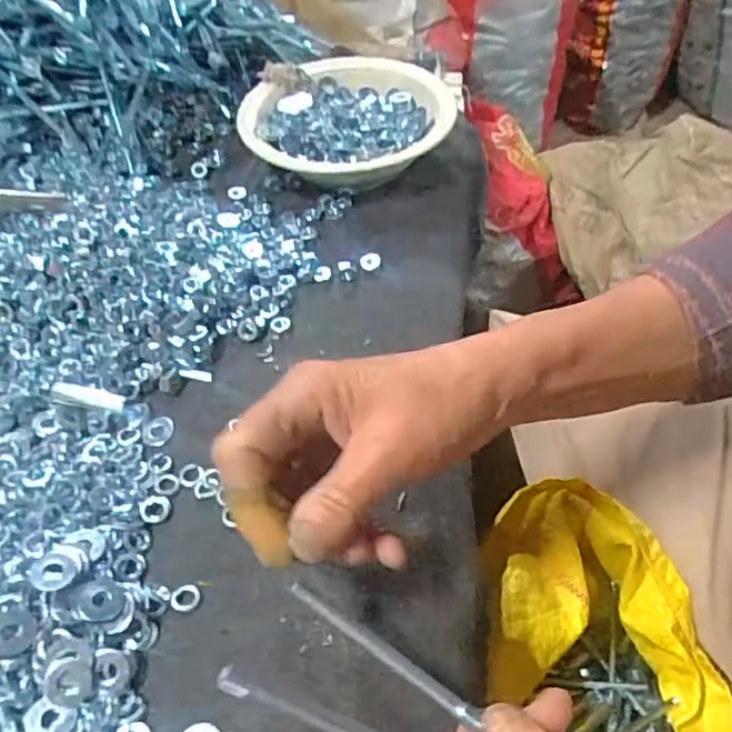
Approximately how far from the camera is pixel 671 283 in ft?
1.020

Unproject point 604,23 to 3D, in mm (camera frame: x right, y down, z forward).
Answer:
(537, -753, 1476)

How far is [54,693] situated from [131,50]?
0.499 metres

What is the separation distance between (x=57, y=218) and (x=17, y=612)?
0.884ft

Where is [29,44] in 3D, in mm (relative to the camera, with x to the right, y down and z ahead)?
(-273, -260, 579)

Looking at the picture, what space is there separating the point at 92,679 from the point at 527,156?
0.762m

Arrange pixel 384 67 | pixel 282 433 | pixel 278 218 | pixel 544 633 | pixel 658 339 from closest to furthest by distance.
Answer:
1. pixel 282 433
2. pixel 658 339
3. pixel 544 633
4. pixel 278 218
5. pixel 384 67

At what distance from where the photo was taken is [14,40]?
1.931 ft

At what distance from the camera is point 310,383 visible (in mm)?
258

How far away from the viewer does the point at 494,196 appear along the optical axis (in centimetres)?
74.5

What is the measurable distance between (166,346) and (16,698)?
0.207 meters

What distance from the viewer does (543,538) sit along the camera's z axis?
421mm

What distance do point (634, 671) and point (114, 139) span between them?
24.50 inches

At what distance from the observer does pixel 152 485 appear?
1.166 feet

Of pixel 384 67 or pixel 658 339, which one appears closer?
pixel 658 339

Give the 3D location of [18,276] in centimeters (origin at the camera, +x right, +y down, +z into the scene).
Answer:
(-21.7, -5.4, 43.3)

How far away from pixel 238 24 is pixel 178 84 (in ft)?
0.265

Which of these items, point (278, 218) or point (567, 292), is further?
point (567, 292)

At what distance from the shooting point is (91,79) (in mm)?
610

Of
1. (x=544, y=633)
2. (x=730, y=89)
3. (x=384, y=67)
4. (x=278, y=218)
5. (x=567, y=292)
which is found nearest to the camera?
(x=544, y=633)

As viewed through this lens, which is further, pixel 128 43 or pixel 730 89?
pixel 730 89

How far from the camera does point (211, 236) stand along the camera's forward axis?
1.581 ft

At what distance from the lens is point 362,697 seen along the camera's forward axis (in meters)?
0.270
